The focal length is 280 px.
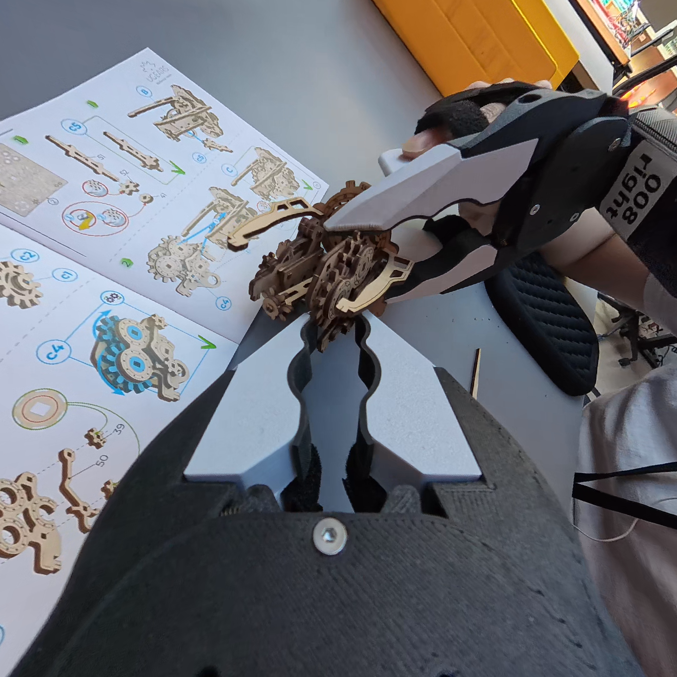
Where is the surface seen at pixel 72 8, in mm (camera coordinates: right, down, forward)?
(-158, -196, 168)

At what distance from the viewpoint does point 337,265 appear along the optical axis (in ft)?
0.401

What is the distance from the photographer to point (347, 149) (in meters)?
0.256

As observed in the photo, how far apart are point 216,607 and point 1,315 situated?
14.0 centimetres

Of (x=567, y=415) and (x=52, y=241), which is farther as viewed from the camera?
(x=567, y=415)

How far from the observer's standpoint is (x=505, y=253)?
0.183m

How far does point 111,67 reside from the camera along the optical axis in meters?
0.170

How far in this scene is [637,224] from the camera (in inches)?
5.74

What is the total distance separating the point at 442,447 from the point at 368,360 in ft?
0.133

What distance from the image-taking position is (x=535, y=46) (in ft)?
1.018

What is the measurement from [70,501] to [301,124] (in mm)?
280

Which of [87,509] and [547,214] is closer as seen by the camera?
[87,509]

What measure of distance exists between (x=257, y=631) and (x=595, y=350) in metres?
0.435

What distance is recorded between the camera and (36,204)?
129 mm

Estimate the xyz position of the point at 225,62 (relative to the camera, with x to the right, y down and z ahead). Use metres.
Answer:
(-0.085, -0.209, 0.215)

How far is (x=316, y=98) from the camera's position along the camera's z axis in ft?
0.841

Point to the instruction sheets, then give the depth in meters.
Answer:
[109, 227], 0.141 meters

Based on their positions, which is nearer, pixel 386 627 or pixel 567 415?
pixel 386 627

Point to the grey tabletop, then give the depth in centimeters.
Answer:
[256, 55], 23.5 centimeters
